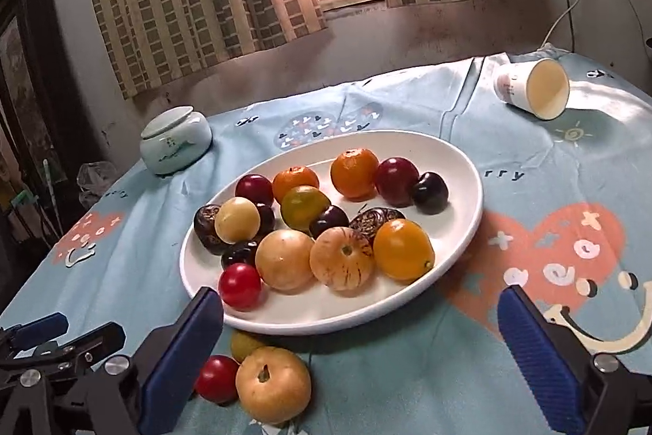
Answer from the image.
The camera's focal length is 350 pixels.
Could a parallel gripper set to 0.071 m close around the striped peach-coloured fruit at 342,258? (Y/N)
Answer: Y
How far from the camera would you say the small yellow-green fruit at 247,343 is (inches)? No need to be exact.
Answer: 8 in
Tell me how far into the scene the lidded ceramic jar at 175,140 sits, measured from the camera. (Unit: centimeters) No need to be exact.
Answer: 52 cm
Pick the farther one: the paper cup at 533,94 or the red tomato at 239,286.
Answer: The paper cup
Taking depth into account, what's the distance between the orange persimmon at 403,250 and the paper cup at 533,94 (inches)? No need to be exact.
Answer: 10 in
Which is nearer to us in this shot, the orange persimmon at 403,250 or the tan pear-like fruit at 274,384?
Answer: The tan pear-like fruit
